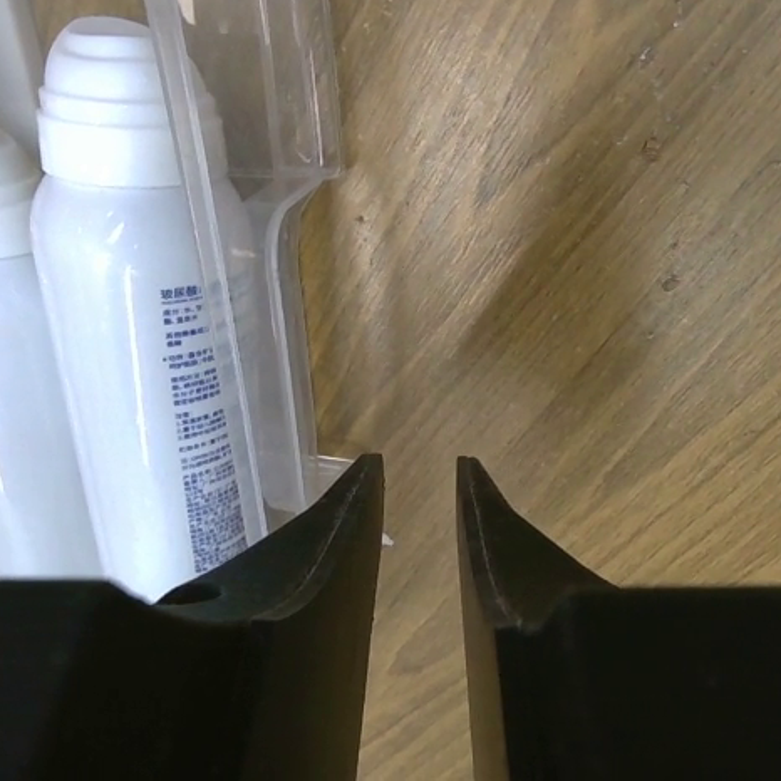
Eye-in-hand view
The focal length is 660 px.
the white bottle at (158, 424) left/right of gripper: Left
